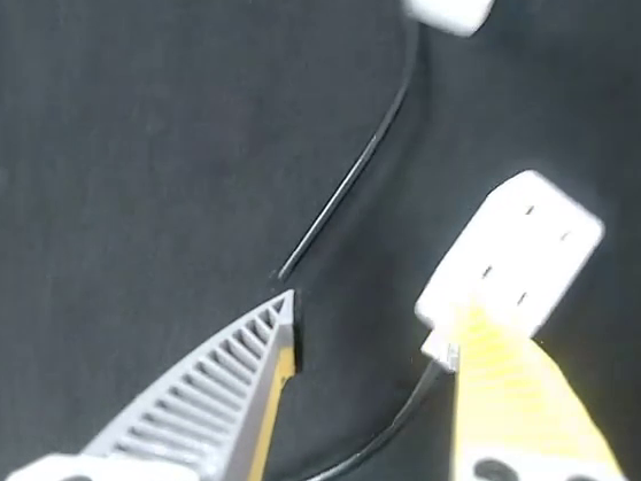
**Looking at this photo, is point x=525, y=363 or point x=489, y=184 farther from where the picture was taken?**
point x=489, y=184

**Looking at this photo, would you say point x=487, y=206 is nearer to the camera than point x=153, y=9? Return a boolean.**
true

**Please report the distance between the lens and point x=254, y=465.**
about 0.094 m

